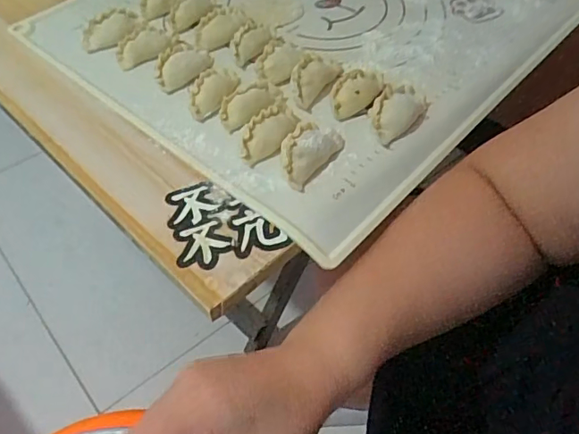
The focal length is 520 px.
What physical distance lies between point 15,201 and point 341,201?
3.002 ft

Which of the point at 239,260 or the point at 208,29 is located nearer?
the point at 239,260

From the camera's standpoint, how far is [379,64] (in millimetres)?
455

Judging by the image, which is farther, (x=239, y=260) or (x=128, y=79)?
(x=128, y=79)

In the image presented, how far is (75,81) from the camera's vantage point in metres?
0.440

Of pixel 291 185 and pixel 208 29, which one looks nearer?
pixel 291 185

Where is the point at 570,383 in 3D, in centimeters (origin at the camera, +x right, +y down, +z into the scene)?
(20.7, 12.3, 38.2)

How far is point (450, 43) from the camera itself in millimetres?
475

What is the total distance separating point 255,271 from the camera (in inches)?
12.84

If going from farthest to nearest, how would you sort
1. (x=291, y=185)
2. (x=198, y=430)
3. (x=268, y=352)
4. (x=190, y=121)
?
(x=190, y=121) > (x=291, y=185) > (x=268, y=352) > (x=198, y=430)

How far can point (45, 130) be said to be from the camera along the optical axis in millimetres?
406

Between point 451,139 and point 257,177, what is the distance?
15.7cm

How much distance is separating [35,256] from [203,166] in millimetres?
735

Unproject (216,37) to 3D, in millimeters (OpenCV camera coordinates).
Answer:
(-66, -162, 468)

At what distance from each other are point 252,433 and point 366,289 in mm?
112

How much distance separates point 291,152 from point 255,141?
0.031 meters

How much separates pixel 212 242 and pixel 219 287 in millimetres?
35

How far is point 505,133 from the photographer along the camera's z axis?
1.228ft

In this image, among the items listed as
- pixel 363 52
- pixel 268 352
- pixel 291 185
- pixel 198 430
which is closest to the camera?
pixel 198 430

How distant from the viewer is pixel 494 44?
18.74 inches

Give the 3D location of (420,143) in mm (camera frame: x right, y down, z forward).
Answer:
(101, -57, 400)

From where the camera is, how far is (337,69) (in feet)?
1.447

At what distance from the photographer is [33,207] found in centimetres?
103.5
